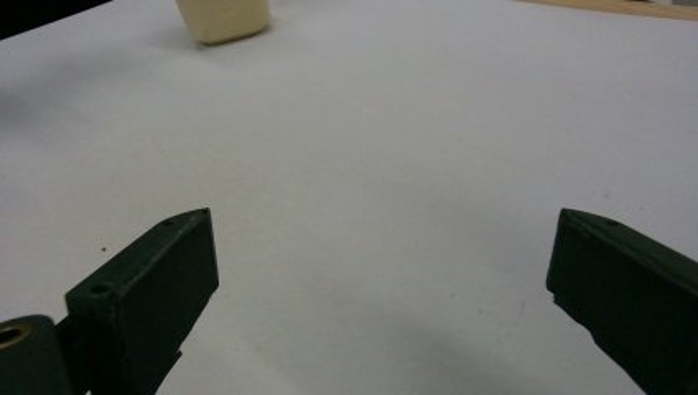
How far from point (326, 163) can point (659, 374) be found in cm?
17.1

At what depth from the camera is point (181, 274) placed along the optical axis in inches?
3.00

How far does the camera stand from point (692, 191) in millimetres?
171

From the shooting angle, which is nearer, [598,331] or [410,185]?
[598,331]

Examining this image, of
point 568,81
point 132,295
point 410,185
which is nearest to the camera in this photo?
point 132,295

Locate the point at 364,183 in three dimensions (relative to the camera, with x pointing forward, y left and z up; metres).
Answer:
(0.197, -0.009, 0.007)

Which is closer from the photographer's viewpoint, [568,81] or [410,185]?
[410,185]

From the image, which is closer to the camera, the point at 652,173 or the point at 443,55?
the point at 652,173

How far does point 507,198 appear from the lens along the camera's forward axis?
179 millimetres

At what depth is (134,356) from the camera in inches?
2.39

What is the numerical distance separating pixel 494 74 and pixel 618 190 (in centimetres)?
12.5

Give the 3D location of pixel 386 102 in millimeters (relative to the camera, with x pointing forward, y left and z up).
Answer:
(251, -26, 66)

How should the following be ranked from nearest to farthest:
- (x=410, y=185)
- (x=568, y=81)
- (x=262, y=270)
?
(x=262, y=270), (x=410, y=185), (x=568, y=81)

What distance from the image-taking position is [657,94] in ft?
0.74

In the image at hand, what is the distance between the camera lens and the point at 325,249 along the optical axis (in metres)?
0.17

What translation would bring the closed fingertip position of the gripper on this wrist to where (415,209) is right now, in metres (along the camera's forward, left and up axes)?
(0.068, -0.025, 0.000)

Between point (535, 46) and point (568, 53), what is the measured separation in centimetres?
2.5

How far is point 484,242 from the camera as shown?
163 millimetres

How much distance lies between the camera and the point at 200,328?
0.484ft

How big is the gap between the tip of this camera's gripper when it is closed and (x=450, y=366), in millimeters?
63

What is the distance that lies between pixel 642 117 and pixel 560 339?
0.16 m

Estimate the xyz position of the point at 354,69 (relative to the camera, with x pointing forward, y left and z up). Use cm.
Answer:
(28.8, -0.5, 10.2)

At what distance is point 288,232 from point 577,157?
161mm

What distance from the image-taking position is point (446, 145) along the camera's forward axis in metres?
0.21

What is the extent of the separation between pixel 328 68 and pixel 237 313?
0.700 ft

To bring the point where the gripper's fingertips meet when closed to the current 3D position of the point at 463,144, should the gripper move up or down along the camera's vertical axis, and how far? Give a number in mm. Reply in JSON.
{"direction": "up", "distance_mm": 38}

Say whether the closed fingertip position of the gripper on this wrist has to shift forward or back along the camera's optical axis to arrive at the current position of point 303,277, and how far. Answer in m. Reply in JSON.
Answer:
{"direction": "forward", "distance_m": 0.048}
